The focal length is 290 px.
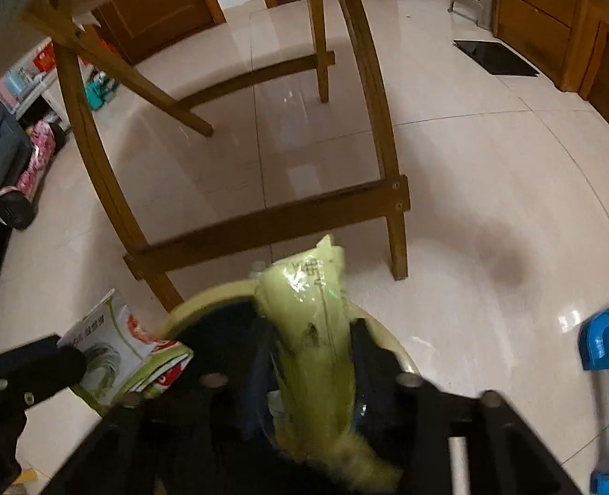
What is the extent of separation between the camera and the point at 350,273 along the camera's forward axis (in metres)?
0.462

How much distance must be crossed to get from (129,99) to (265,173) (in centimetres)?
109.8

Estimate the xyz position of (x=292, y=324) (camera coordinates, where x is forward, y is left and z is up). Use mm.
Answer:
(111, 5, -31)

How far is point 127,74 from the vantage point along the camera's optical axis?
340mm

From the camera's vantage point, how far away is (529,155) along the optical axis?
48.6cm

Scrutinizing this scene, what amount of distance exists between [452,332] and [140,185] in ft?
2.711

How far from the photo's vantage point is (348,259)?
0.473m

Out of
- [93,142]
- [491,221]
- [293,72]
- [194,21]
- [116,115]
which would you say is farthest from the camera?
[194,21]

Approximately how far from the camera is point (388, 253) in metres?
0.462

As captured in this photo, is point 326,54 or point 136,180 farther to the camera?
point 136,180

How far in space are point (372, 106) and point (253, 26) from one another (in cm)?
142.7

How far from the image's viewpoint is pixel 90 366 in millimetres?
94

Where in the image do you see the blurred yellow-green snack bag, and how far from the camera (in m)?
(314,327), 0.110 m

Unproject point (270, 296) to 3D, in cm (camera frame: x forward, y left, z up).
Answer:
(11.5, 1.4, -2.0)

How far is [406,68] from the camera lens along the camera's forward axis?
700mm

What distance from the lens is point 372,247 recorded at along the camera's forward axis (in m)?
0.473

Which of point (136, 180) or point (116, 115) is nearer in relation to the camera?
point (136, 180)
